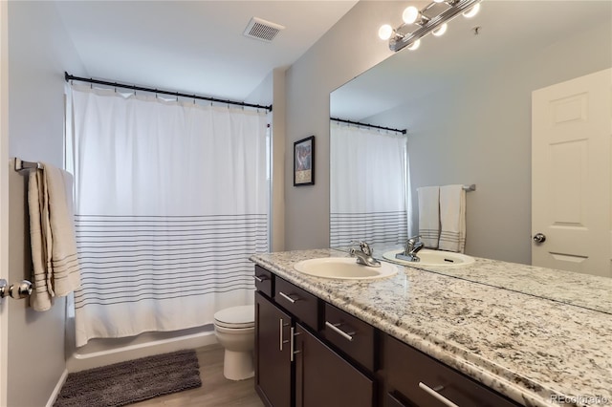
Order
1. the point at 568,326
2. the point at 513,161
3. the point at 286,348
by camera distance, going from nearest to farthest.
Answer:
the point at 568,326 → the point at 513,161 → the point at 286,348

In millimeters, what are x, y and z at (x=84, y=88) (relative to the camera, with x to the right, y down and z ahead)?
(-1580, -822, 2111)

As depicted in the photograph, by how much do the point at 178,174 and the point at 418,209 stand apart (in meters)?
1.85

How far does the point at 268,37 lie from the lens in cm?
209

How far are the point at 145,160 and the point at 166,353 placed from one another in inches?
61.1

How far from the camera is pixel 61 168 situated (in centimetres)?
182

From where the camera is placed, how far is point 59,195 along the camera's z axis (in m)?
1.56

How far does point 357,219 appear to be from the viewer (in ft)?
6.27

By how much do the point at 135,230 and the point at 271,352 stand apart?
4.70 ft

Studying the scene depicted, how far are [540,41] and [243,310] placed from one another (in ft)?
7.25

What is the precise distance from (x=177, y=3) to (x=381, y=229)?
5.85ft

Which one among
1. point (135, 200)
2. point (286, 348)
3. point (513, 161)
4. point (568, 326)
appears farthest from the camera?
point (135, 200)

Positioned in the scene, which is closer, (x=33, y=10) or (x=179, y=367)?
(x=33, y=10)

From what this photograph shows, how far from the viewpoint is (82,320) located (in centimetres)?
206

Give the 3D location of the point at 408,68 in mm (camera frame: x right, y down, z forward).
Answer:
(526, -692, 1514)

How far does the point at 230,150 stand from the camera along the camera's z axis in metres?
2.55

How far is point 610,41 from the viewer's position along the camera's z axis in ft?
2.72

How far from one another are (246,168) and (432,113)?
1661 mm

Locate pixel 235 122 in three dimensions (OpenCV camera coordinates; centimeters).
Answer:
(-61, -70, 257)

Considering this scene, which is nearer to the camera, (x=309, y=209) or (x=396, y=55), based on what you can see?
(x=396, y=55)

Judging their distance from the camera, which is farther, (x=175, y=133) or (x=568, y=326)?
(x=175, y=133)

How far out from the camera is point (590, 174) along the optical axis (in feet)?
2.83

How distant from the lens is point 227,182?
252 centimetres
